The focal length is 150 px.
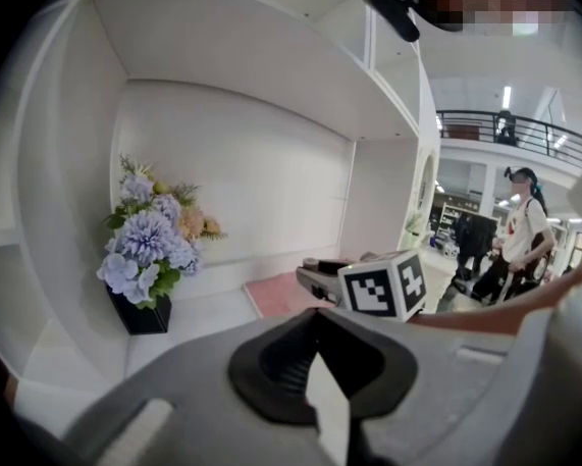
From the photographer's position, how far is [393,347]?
0.158 ft

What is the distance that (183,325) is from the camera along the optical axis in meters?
0.287

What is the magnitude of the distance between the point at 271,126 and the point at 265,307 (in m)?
0.474

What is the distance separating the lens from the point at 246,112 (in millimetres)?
327

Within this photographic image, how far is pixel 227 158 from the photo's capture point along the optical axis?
345 millimetres

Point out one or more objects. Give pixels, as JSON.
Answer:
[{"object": "person", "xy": [519, 229]}]

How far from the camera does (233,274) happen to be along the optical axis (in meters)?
0.421

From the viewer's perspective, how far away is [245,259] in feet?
1.453

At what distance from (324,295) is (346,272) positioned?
0.078 metres

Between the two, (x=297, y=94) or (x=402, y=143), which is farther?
(x=402, y=143)

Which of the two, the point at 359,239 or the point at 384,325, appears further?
the point at 359,239

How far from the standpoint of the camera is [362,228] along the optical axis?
1.749 ft

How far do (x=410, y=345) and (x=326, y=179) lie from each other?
541 millimetres

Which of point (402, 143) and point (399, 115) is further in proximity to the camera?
point (402, 143)

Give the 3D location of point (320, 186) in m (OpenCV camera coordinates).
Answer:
(0.102, -0.165, 0.518)

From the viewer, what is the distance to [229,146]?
13.31 inches

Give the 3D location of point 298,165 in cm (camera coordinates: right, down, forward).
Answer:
(1.9, -20.8, 45.1)

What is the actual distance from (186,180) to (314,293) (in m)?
0.358
